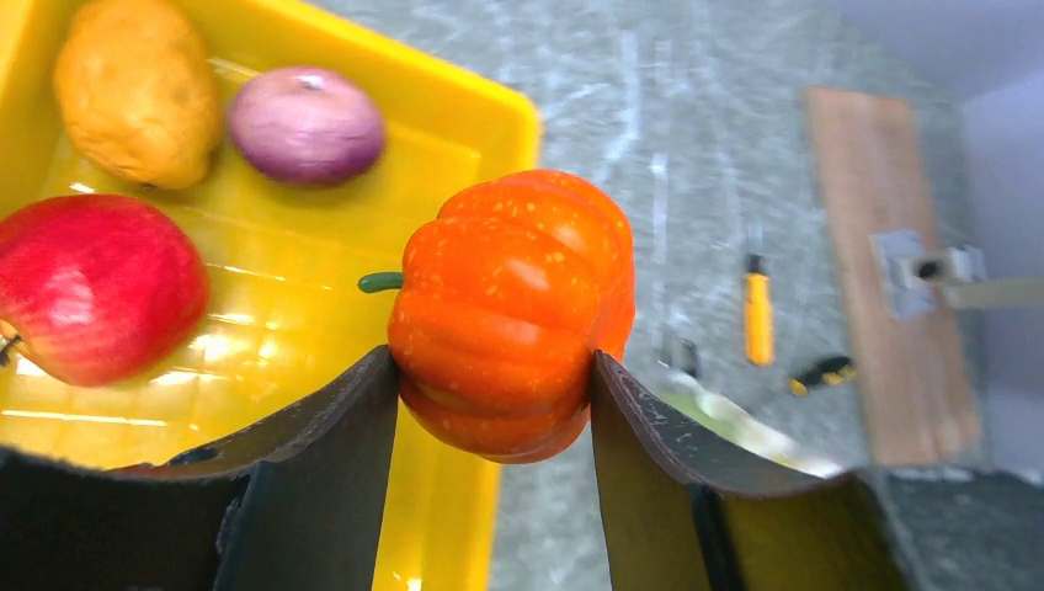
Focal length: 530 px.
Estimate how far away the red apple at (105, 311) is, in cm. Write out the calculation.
True size ≈ 7.7 cm
Opposite edges: (105, 195), (105, 384)
Size in pixels = 384 - 195 = 189 px
Distance from the camera = focal length × true size / size in pixels = 530 × 7.7 / 189 = 21.6 cm
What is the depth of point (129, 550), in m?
0.05
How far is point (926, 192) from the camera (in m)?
0.67
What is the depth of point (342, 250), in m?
0.32
